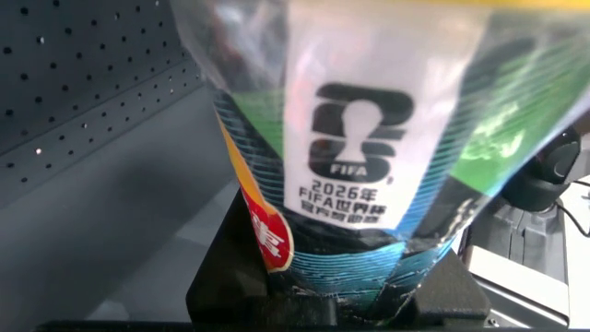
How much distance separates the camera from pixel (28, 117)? 268 millimeters.
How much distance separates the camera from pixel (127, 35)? 320 millimeters.
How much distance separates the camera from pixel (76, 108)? 304 millimeters.
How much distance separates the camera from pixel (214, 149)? 397 millimeters.
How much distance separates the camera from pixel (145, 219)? 310 millimeters.
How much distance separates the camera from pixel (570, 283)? 421 millimeters.
